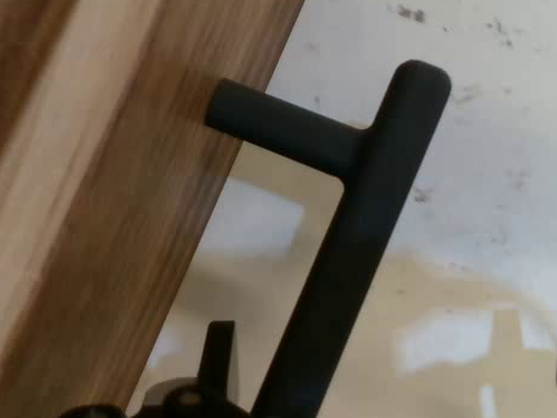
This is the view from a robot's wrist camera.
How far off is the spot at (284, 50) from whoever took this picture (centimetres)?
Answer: The camera is 26.4 cm from the spot at (284, 50).
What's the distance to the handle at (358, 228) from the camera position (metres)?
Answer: Roughly 0.174 m.
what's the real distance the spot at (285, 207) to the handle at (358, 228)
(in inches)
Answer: I get 3.2 in.
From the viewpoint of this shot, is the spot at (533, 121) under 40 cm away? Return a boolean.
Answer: True
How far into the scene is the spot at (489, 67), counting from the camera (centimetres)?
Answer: About 25.3 cm.
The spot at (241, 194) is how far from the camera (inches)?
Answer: Its depth is about 10.1 in.
